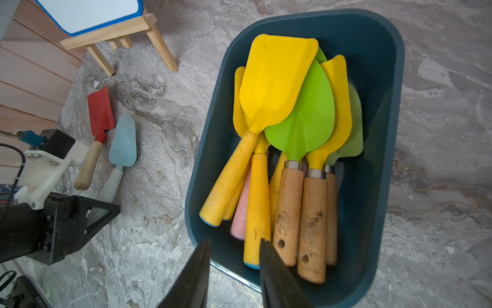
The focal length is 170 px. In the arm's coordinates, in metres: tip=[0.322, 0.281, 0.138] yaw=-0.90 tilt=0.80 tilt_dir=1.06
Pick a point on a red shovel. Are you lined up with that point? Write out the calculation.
Red shovel: at (100, 114)
Going straight down, the gripper lands at: (265, 230)
Offset right in the image ~ -0.347 m
Offset up in the image ~ 0.185 m
Image right, in the arm's axes = (cos(yaw), sin(yaw)) = (cos(-0.90), sin(-0.90)) = (0.622, -0.783)
Image up, in the arm's axes = (-sin(yaw), cos(yaw)) = (0.783, 0.622)
Move = offset right * image right + offset up * image up = -0.347 * (0.622, -0.783) + 0.185 * (0.783, 0.622) = (-0.071, 0.387) m
New position = tip + move = (0.322, 0.281) + (-0.071, 0.387) = (0.251, 0.668) m
Length of the move = sqrt((-0.071)**2 + 0.387**2) = 0.393 m
Lined up (within 0.02 m)? 0.393 >= 0.02, so no
